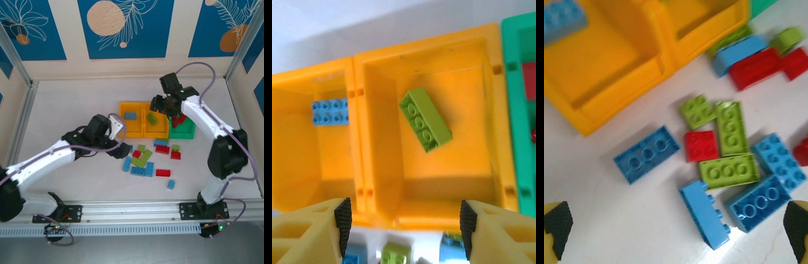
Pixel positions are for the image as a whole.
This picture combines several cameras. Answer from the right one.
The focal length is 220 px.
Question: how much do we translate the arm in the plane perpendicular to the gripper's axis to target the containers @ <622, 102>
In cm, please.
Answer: 5.2 cm to the left, then 0.5 cm up

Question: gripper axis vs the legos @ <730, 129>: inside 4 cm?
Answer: nope

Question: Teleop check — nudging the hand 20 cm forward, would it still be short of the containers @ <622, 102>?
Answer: nope

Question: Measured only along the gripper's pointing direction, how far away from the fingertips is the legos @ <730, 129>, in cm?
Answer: roughly 16.0 cm

